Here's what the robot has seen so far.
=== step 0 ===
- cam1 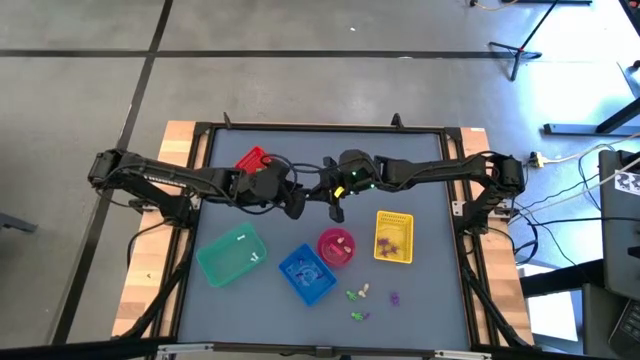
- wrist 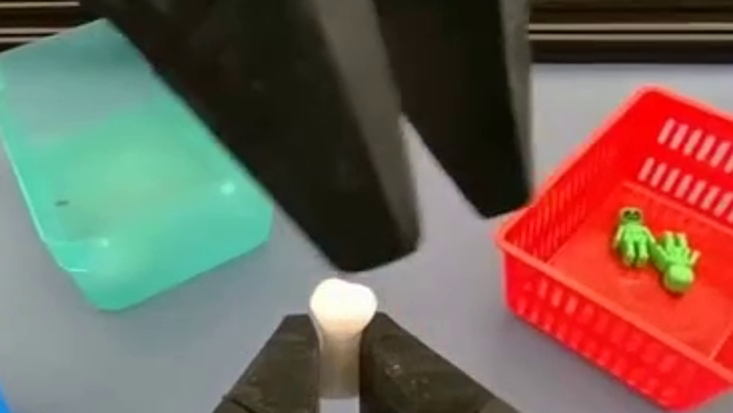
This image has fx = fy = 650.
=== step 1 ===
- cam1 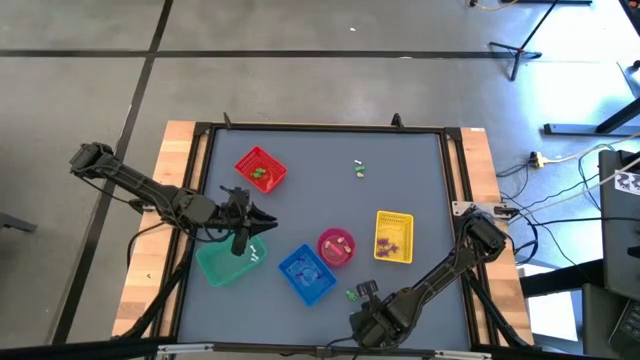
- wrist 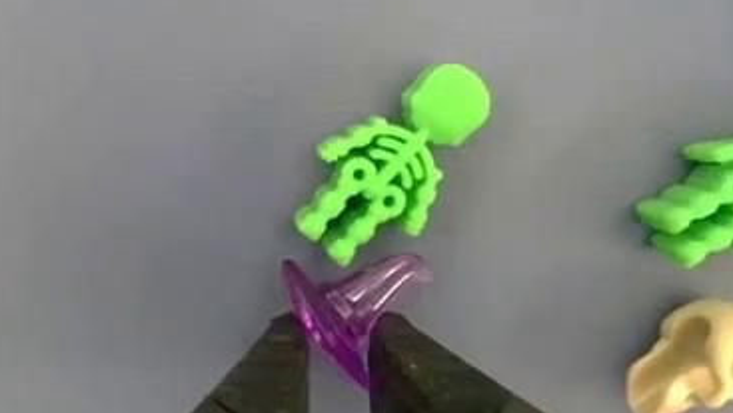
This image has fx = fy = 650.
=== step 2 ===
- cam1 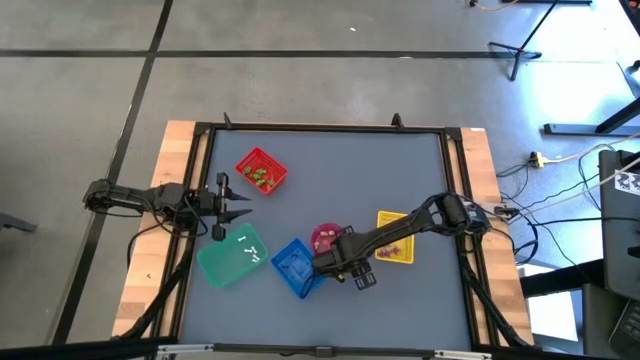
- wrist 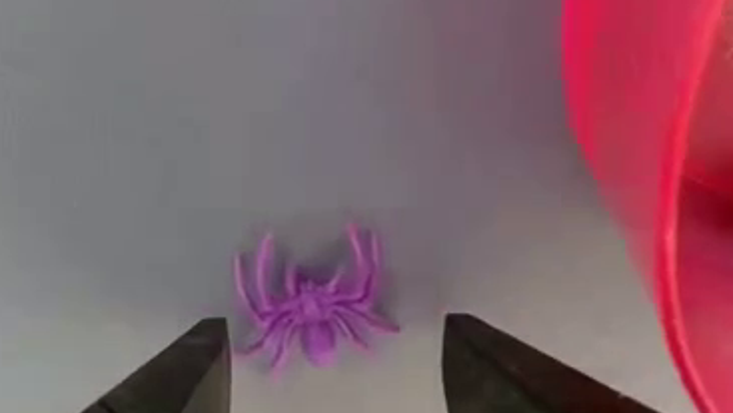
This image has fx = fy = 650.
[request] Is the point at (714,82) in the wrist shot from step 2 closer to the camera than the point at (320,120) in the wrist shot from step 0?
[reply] no
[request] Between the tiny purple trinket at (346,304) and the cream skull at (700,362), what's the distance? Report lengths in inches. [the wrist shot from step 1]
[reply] 2.3 inches
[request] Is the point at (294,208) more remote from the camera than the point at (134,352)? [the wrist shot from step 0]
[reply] no
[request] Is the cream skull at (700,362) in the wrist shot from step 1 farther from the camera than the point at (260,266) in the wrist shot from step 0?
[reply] no
